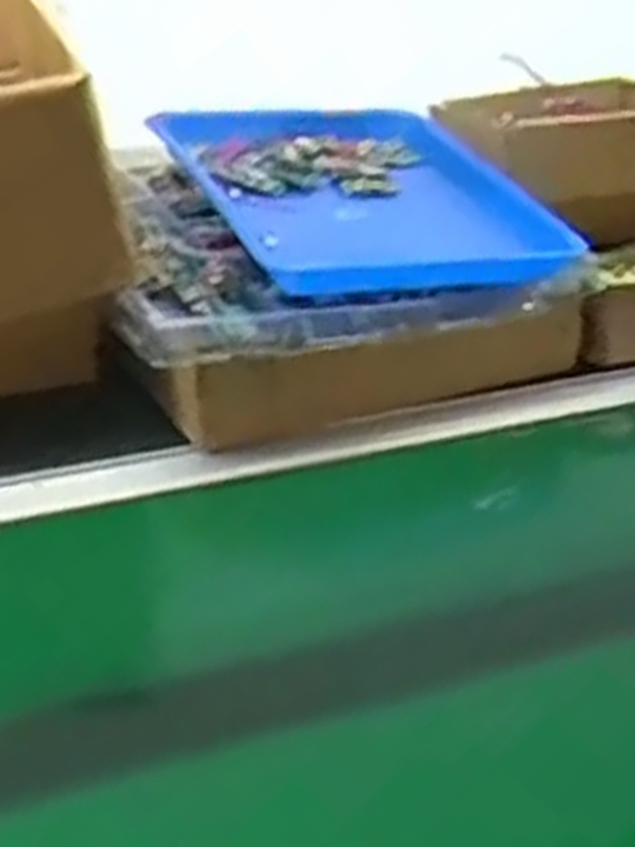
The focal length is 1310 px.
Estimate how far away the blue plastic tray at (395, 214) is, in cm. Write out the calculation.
Endpoints: (147, 119), (588, 253)
Real size ≈ 36.6 cm
Size in the image = √((588 - 147)² + (253 - 119)²) = 461 px
Depth = focal length × real size / size in the image = 1310 × 36.6 / 461 = 104.0 cm
